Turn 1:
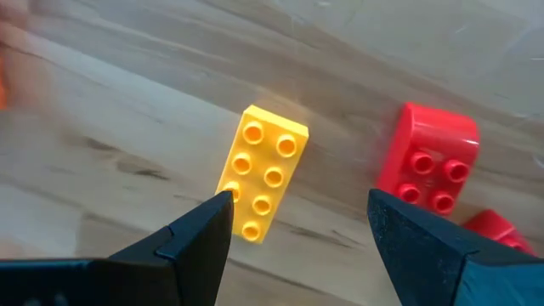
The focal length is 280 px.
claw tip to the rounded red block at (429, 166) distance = 62 millimeters
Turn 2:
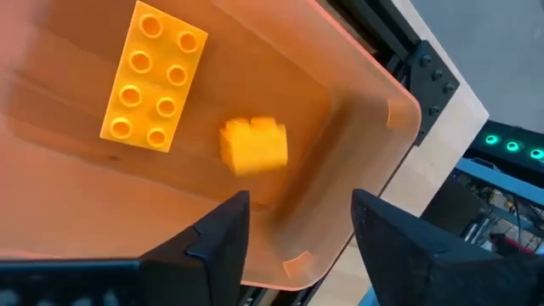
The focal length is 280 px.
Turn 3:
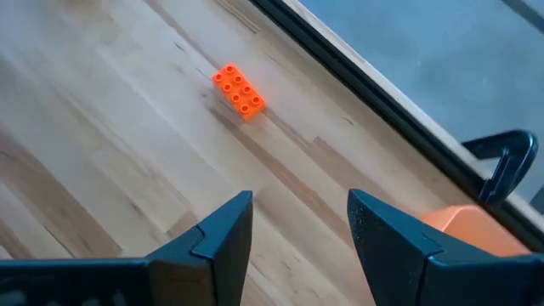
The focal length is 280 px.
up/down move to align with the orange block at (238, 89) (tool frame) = 13 millimeters up
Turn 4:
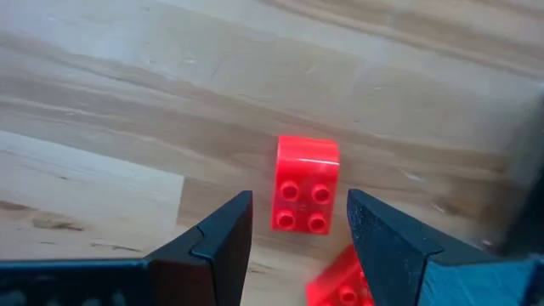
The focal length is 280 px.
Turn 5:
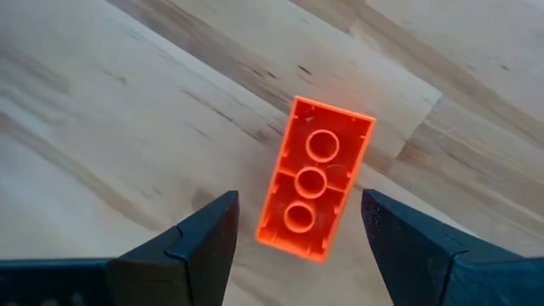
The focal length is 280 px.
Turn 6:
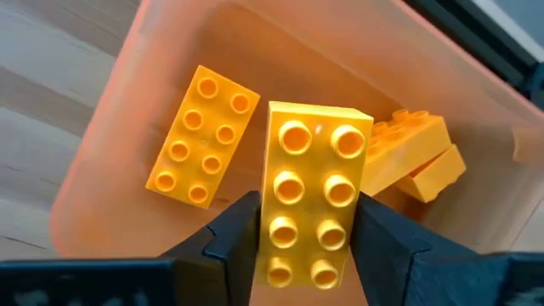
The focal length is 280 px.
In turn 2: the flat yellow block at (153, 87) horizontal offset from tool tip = 68 millimeters left
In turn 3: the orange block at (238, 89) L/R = left
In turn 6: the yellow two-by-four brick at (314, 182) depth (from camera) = 87 millimeters
